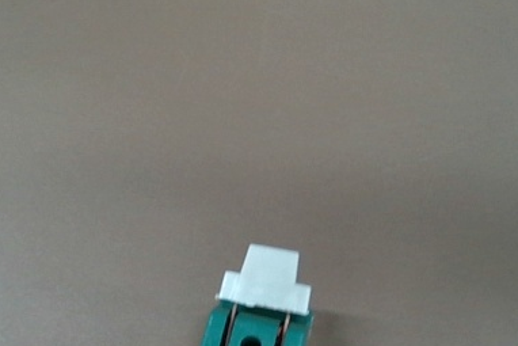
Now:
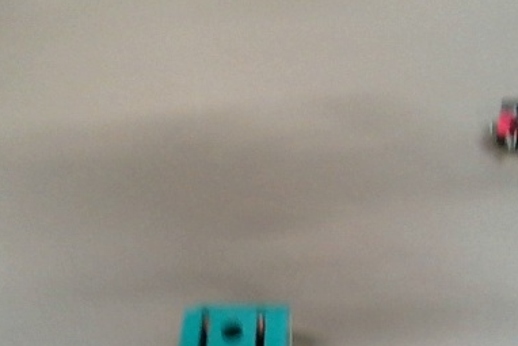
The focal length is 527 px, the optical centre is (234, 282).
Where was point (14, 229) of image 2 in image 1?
[59, 158]
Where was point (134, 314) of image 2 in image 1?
[166, 275]
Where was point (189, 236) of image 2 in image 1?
[230, 199]
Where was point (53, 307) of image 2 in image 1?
[90, 253]
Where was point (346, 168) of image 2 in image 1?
[407, 147]
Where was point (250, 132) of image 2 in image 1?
[314, 81]
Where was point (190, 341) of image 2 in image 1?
[211, 344]
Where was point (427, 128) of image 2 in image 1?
[508, 110]
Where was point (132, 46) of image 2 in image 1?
out of view
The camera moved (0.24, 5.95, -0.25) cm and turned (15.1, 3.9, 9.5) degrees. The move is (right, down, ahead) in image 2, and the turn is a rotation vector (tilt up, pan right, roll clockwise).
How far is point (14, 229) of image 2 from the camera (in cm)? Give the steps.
Match in image 1: (59, 158)
Lens distortion: small
Without the rotation = (59, 158) rotated by (-15.1, -3.9, -9.5) degrees = (15, 331)
Disparity in y = 331 - 229 = 102 px
Pixels from centre = 331 - 282 = 49 px
Depth = (focal length · move down - pixels from centre · move ahead) / disparity = (527 · 5.95 - 49 · (-0.25)) / 102 = (3135.65 - (-12.25)) / 102 = 3147.9 / 102 = 30.9 cm
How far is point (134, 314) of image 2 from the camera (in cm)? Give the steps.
Match in image 1: (166, 275)
Lens distortion: small
Without the rotation = (166, 275) rotated by (-15.1, -3.9, -9.5) degrees = (138, 432)
Disparity in y = 432 - 314 = 118 px
Pixels from centre = 432 - 282 = 150 px
Depth = (focal length · move down - pixels from centre · move ahead) / disparity = (527 · 5.95 - 150 · (-0.25)) / 118 = (3135.65 - (-37.5)) / 118 = 3173.15 / 118 = 26.9 cm
